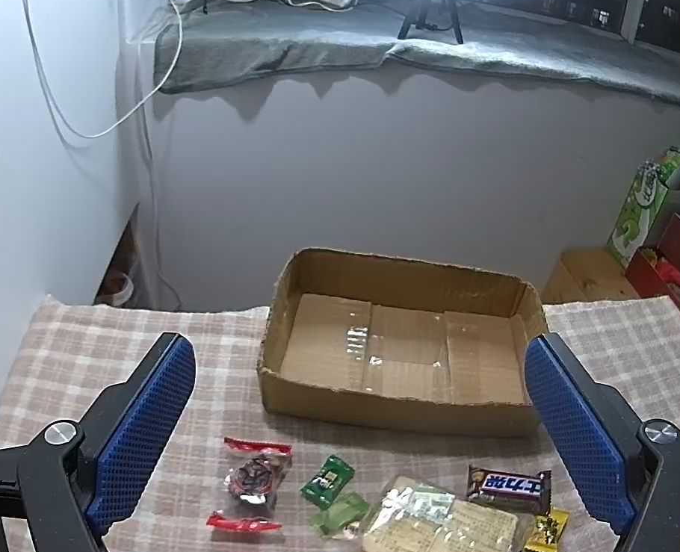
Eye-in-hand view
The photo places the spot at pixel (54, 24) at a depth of 16.0 in.
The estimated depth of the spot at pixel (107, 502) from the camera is 2.8 in.
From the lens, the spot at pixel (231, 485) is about 12.4 in away.
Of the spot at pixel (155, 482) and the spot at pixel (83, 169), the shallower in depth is the spot at pixel (155, 482).
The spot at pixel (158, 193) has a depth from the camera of 33.0 in.
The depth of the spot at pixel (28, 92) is 15.2 in.
